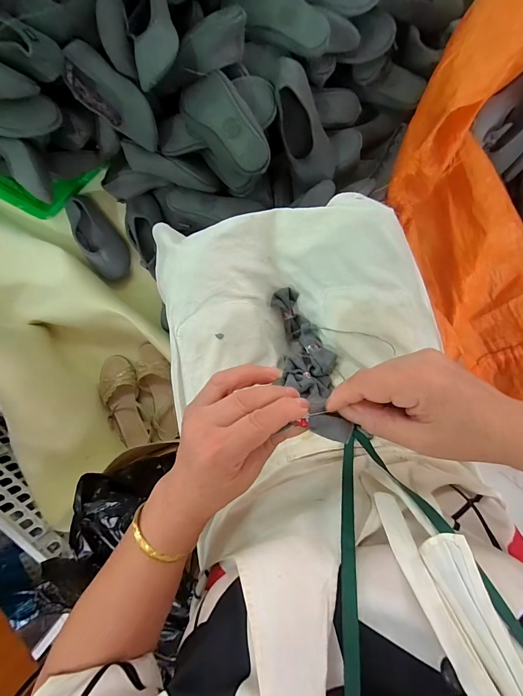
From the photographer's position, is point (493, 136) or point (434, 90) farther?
point (493, 136)

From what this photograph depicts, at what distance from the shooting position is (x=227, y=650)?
19.3 cm

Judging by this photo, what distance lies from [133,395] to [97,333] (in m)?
0.179

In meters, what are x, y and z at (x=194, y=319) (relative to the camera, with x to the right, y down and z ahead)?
(-0.083, -0.036, 0.427)

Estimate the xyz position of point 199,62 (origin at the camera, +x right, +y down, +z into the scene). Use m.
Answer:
(-0.109, -0.507, 0.606)

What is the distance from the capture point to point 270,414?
0.807 feet

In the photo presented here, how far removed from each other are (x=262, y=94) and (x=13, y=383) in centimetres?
76.3

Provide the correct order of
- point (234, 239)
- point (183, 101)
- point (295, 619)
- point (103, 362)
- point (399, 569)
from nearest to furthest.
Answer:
point (295, 619) → point (399, 569) → point (234, 239) → point (183, 101) → point (103, 362)

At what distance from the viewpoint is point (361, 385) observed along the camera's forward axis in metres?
0.243

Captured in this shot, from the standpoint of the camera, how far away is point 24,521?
674 mm

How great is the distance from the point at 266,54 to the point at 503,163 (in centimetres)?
53.1

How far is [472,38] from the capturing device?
550 mm

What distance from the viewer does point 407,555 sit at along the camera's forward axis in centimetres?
22.6

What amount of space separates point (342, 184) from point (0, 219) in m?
0.851

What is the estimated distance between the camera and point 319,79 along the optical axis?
71.5cm

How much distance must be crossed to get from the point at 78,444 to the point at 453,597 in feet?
2.627

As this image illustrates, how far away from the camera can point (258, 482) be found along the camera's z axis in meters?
0.362

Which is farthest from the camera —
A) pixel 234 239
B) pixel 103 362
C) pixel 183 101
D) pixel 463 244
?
pixel 103 362

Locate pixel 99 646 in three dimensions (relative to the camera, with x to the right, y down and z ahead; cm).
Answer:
(-12.7, 23.3, 26.7)

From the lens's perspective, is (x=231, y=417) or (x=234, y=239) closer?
(x=231, y=417)

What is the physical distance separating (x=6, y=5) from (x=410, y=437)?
3.226 feet

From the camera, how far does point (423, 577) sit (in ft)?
0.681

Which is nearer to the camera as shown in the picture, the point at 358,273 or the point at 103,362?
the point at 358,273
